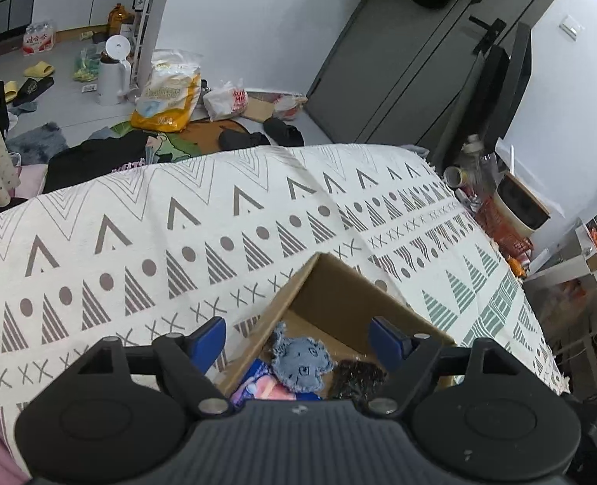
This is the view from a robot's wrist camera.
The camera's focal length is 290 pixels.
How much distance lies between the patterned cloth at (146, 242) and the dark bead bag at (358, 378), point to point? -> 23.7 cm.
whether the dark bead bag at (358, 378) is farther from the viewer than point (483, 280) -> No.
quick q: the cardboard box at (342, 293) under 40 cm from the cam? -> Yes.
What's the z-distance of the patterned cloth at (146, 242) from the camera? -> 26.1 cm.
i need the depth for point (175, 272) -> 25.9 cm.
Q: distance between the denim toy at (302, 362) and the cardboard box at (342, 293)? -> 7.0 cm.
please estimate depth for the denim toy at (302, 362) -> 22.6 cm.
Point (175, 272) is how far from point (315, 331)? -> 15.1 cm.
